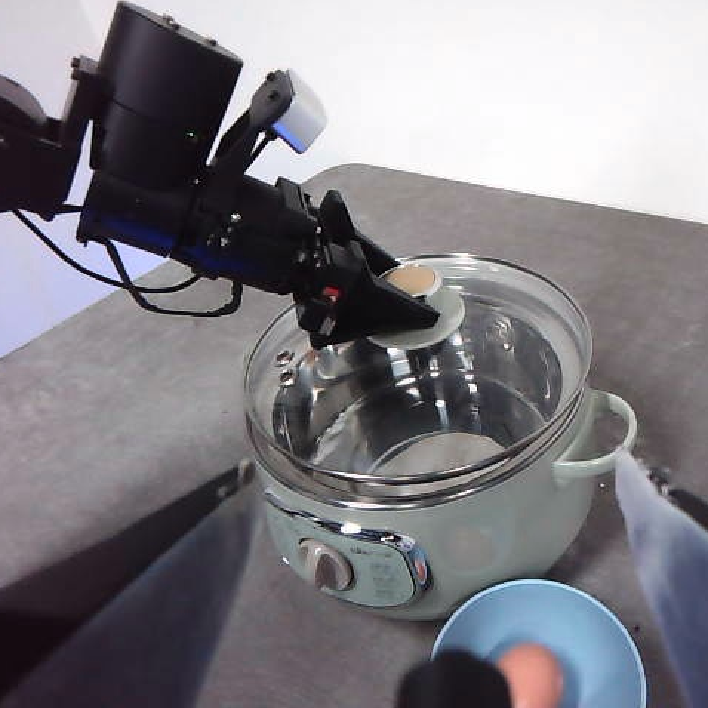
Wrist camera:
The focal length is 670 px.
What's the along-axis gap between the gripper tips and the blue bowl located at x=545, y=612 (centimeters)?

21.4cm.

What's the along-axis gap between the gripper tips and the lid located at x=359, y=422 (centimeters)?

38.2cm.

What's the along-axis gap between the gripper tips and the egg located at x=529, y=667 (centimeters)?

18.7cm.

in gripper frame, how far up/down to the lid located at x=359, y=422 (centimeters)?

Down: 18.5cm.

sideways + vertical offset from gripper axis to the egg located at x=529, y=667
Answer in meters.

Right: 0.051m; down: 0.246m.

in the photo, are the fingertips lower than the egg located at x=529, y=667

Nope.

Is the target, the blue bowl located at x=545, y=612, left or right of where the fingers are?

Right.

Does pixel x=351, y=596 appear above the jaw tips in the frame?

Nope.

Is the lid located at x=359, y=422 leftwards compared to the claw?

Yep.

